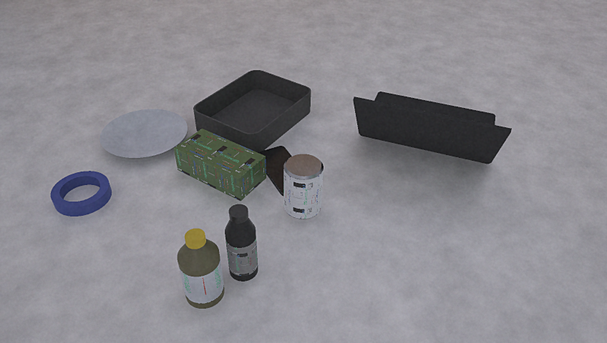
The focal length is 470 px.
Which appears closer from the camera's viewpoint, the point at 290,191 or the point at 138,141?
the point at 290,191

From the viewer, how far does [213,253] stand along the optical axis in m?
0.718

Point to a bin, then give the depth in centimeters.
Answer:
(254, 109), 121.5 centimeters

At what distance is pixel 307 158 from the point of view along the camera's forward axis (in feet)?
2.929

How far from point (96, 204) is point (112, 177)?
99 mm

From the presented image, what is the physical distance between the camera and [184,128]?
111.5 centimetres

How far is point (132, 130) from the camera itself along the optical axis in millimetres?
1132

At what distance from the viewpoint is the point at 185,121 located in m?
1.174

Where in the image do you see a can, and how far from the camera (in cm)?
[303,186], 86.4 cm

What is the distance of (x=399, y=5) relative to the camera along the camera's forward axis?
180.2cm

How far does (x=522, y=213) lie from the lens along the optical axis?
95.1cm

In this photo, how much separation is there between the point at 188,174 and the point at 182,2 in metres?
1.015

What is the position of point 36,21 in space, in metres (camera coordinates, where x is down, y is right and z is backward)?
(-0.513, -0.907, -1.613)

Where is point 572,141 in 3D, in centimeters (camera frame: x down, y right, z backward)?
(-7.4, 65.1, -114.7)

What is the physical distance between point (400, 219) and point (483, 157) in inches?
10.47

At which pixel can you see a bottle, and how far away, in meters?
(200, 270), 0.704 meters

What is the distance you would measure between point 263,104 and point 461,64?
63.6cm

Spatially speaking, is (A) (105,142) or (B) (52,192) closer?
(B) (52,192)

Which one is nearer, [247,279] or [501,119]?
[247,279]

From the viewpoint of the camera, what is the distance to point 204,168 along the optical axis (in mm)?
968

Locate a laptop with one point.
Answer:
(431, 126)
